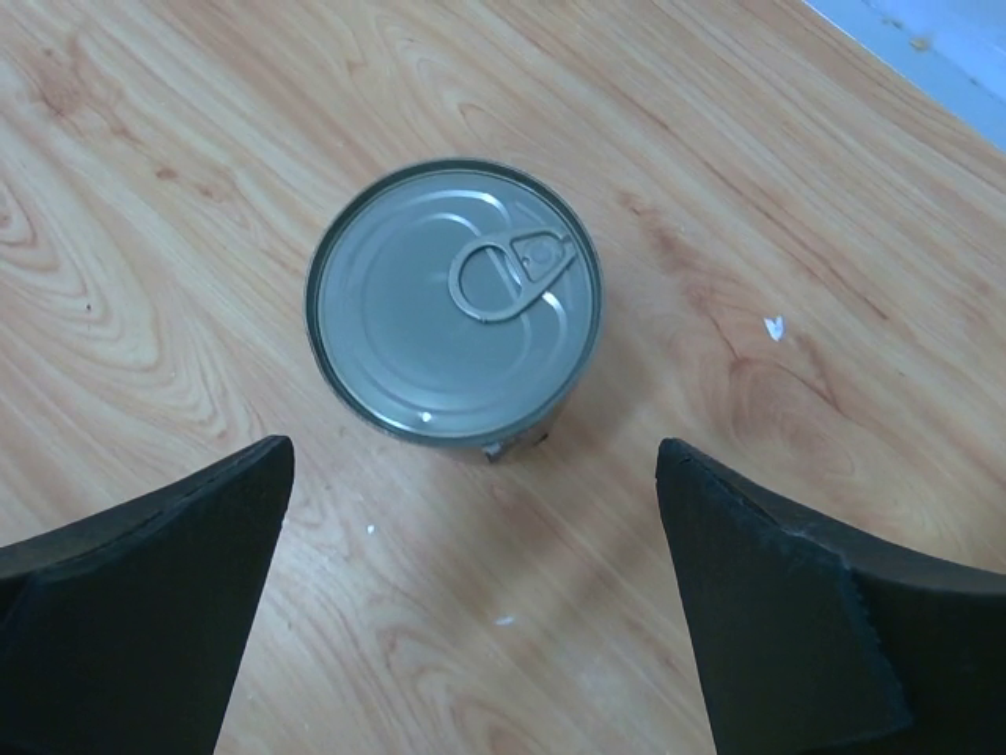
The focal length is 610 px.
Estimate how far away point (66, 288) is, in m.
0.271
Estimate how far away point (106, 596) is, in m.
0.081
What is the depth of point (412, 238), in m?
0.158
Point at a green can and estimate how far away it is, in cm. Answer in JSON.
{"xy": [456, 298], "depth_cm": 15.4}
